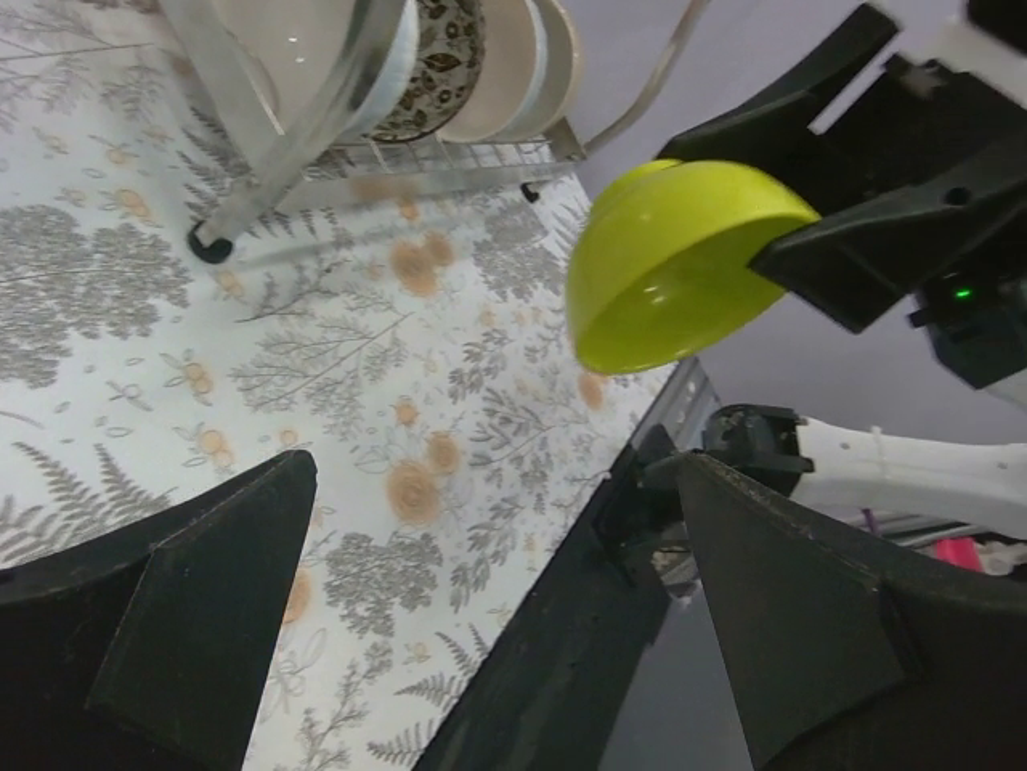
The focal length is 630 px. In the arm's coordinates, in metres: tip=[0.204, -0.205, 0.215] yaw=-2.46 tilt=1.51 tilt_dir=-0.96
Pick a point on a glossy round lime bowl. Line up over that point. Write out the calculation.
Glossy round lime bowl: at (647, 297)
Going straight down, the gripper lands at: (155, 613)
Gap right in the picture ≈ 0.104 m
Gap up in the picture ≈ 0.127 m
Picture right, in the arm's axes = (cos(yaw), sin(yaw)) = (cos(-2.46), sin(-2.46)) = (-0.777, -0.630)
Picture up, in the arm's axes = (-sin(yaw), cos(yaw)) = (0.630, -0.777)
Move = gap right × picture right + gap up × picture up = 0.104 × (-0.777, -0.630) + 0.127 × (0.630, -0.777) = (-0.001, -0.164) m
Target = tip + move = (0.204, -0.205) + (-0.001, -0.164) = (0.203, -0.369) m
Length of the move = √((-0.001)² + (-0.164)²) = 0.164 m
Lined up before the move (within 0.02 m)? 0.164 ≥ 0.02, so no
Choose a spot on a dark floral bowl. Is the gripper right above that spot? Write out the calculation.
Dark floral bowl: at (451, 48)
Going straight down, the gripper lands at: (155, 613)
Gap right in the picture ≈ 0.023 m
Gap up in the picture ≈ 0.307 m
Picture right, in the arm's axes = (cos(yaw), sin(yaw)) = (cos(-2.46), sin(-2.46)) = (-0.777, -0.630)
Picture up, in the arm's axes = (-sin(yaw), cos(yaw)) = (0.630, -0.777)
Move = gap right × picture right + gap up × picture up = 0.023 × (-0.777, -0.630) + 0.307 × (0.630, -0.777) = (0.176, -0.253) m
Target = tip + move = (0.204, -0.205) + (0.176, -0.253) = (0.380, -0.458) m
Length of the move = √(0.176² + (-0.253)²) = 0.308 m
Lined up (within 0.02 m)? 0.308 ≥ 0.02, so no
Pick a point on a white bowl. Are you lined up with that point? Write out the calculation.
White bowl: at (511, 79)
Going straight down, the gripper lands at: (155, 613)
Gap right in the picture ≈ 0.078 m
Gap up in the picture ≈ 0.346 m
Picture right, in the arm's axes = (cos(yaw), sin(yaw)) = (cos(-2.46), sin(-2.46)) = (-0.777, -0.630)
Picture up, in the arm's axes = (-sin(yaw), cos(yaw)) = (0.630, -0.777)
Move = gap right × picture right + gap up × picture up = 0.078 × (-0.777, -0.630) + 0.346 × (0.630, -0.777) = (0.157, -0.318) m
Target = tip + move = (0.204, -0.205) + (0.157, -0.318) = (0.361, -0.523) m
Length of the move = √(0.157² + (-0.318)²) = 0.355 m
Lined up (within 0.02 m)? 0.355 ≥ 0.02, so no
